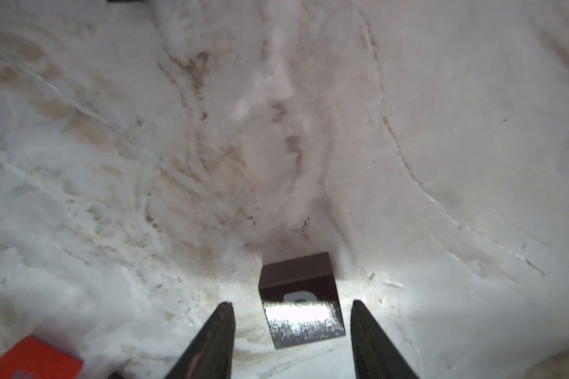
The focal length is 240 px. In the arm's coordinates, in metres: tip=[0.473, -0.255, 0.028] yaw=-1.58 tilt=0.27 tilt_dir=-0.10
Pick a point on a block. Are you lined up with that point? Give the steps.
Block: pixel (296, 286)
Spot straight below the gripper: (293, 313)
Error right in the image ≈ 0.001 m
Error up in the image ≈ 0.014 m
Image right, in the arm's axes = (cos(yaw), sin(yaw)) = (cos(-1.58), sin(-1.58)) = (-0.009, -1.000)
Image up, in the arm's axes = (-sin(yaw), cos(yaw)) = (1.000, -0.009)
Move = error right × image right + error up × image up = 0.001 × (-0.009, -1.000) + 0.014 × (1.000, -0.009) = (0.014, -0.001) m
Goal = tip + move = (0.473, -0.255) + (0.014, -0.001) = (0.487, -0.256) m
Length of the move = √(0.014² + (-0.001)²) = 0.014 m
Lined up (within 0.02 m)? 0.014 < 0.02, so yes
